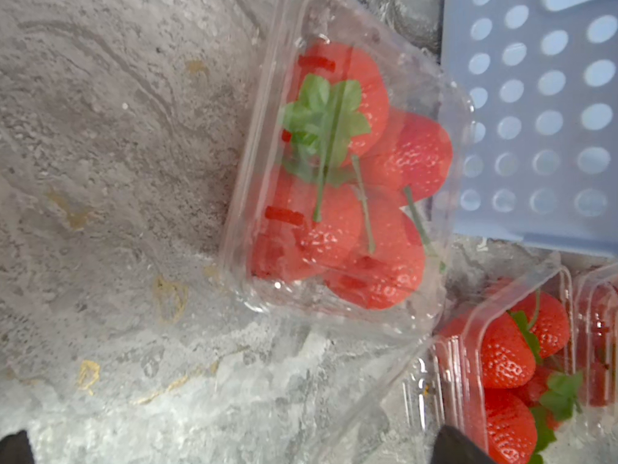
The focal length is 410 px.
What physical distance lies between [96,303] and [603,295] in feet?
0.993

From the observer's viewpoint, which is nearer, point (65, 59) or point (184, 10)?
point (65, 59)

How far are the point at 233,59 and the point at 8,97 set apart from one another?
2.96 inches

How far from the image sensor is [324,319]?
18.5cm

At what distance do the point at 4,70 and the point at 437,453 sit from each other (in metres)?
0.141

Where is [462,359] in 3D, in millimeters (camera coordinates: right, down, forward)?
(72, 58, 223)

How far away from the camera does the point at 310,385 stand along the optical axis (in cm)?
18.4

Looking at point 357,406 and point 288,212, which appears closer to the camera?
point 288,212

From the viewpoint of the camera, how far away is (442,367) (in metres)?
0.240

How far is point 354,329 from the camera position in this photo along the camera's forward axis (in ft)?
0.650

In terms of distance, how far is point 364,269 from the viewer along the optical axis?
14.7 centimetres

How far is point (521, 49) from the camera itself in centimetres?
19.1

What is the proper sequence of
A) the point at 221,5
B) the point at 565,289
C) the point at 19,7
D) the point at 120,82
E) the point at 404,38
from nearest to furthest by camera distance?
the point at 19,7
the point at 120,82
the point at 221,5
the point at 404,38
the point at 565,289

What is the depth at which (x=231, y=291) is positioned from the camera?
6.00 inches

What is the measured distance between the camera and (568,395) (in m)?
0.252

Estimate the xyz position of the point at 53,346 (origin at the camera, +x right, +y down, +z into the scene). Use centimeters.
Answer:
(-7.6, 3.2, 11.2)

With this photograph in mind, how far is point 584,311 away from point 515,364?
10.0 cm

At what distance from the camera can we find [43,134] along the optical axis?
0.105 metres

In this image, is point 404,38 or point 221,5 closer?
point 221,5

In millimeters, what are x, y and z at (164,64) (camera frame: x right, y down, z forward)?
(-48, -52, 128)

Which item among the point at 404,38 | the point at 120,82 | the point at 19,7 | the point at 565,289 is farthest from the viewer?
the point at 565,289

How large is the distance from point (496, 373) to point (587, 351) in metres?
0.108

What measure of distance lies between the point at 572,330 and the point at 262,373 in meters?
0.218
